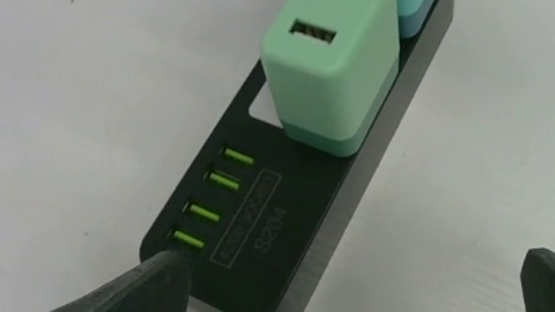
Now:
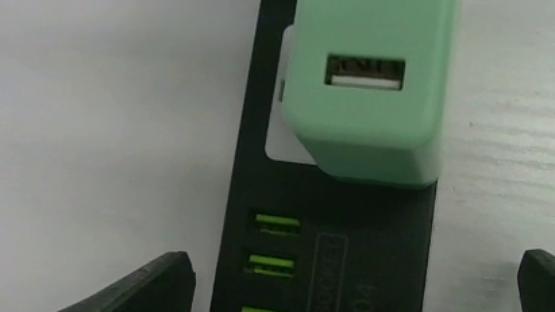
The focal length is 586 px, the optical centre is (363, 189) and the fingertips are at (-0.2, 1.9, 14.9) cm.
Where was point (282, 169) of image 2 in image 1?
[256, 125]
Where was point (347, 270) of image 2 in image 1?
[273, 197]
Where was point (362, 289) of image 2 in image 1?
[278, 212]
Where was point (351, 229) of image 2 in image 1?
[286, 173]
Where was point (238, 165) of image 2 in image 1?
[227, 113]
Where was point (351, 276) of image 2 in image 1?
[274, 201]
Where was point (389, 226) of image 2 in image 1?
[313, 176]
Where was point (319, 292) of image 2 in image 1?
[248, 206]
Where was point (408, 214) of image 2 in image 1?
[329, 172]
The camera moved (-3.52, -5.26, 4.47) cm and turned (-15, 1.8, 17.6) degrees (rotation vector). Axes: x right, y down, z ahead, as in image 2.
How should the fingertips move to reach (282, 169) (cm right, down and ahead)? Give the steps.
Match in image 1: (256, 125)
Lens distortion: small
Without the rotation = (256, 125) rotated by (15, -1.8, -17.6) degrees = (190, 5)
Disparity in y = 5 - 169 = -164 px
Pixels from centre = 5 - 189 = -184 px
Depth = (focal length * move down - pixels from centre * move ahead) / disparity = (586 * (-5.26) - (-184) * 4.47) / (-164) = (-3082.36 - (-822.48)) / (-164) = -2259.88 / (-164) = 13.8 cm
Right of the camera = (x - centre x) * depth / focal length = (282 - 363) * 13.8 / 586 = -1.9 cm
Down from the camera = (y - centre y) * depth / focal length = (169 - 189) * 13.8 / 586 = -0.5 cm
From the fingertips = (right, down, depth) - fingertips = (-1.9, -0.5, 13.8) - (-0.2, 1.9, 14.9) = (-1.7, -2.4, -1.1) cm
Between the fingers? no
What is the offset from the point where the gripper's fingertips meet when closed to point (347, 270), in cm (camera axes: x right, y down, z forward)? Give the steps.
Match in image 1: (273, 197)
Lens distortion: small
Without the rotation = (273, 197) rotated by (15, -1.8, -17.6) degrees = (235, 74)
Disparity in y = 74 - 270 = -196 px
Pixels from centre = 74 - 189 = -115 px
Depth = (focal length * move down - pixels from centre * move ahead) / disparity = (586 * (-5.26) - (-115) * 4.47) / (-196) = (-3082.36 - (-514.05)) / (-196) = -2568.31 / (-196) = 13.1 cm
Right of the camera = (x - centre x) * depth / focal length = (347 - 363) * 13.1 / 586 = -0.4 cm
Down from the camera = (y - centre y) * depth / focal length = (270 - 189) * 13.1 / 586 = 1.8 cm
From the fingertips = (right, down, depth) - fingertips = (-0.4, 1.8, 13.1) - (-0.2, 1.9, 14.9) = (-0.2, -0.1, -1.8) cm
Between the fingers? maybe
